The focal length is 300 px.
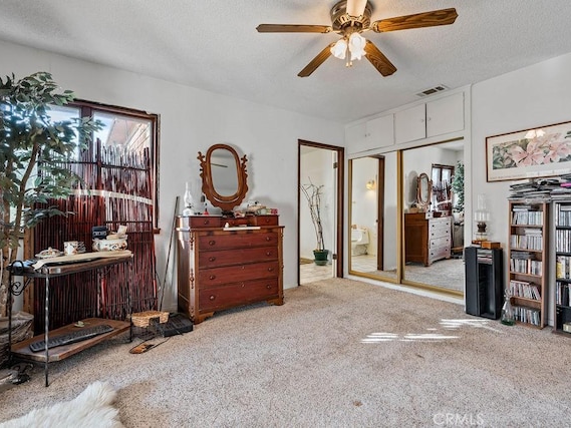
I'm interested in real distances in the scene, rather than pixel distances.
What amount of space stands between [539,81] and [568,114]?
1.47ft

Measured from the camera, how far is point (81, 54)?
2876 mm

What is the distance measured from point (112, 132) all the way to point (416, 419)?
354 cm

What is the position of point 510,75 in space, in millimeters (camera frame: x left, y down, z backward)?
(-2427, -1493, -3148)

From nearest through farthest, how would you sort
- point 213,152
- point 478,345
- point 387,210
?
1. point 478,345
2. point 213,152
3. point 387,210

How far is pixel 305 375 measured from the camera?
200cm

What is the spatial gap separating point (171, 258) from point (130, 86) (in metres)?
1.92

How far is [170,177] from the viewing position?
11.3 feet

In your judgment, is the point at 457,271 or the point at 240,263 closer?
the point at 240,263

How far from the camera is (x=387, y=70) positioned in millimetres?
2492

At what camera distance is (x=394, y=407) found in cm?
165

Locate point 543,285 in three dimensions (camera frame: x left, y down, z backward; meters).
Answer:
(-2.45, 0.68, -2.76)

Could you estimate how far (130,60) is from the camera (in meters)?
2.98

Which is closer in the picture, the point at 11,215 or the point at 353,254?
the point at 11,215

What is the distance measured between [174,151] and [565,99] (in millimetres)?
4064

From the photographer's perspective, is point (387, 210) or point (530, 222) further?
point (387, 210)

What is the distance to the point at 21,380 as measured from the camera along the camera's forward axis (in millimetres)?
1979

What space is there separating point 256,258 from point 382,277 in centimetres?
224

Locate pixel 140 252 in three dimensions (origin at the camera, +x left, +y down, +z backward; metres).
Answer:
(1.53, 0.40, -3.20)

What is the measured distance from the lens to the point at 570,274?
8.57 ft

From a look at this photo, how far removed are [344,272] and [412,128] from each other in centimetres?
251

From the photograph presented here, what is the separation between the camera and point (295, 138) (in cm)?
451

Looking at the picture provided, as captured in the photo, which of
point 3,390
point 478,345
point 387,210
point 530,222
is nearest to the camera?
point 3,390
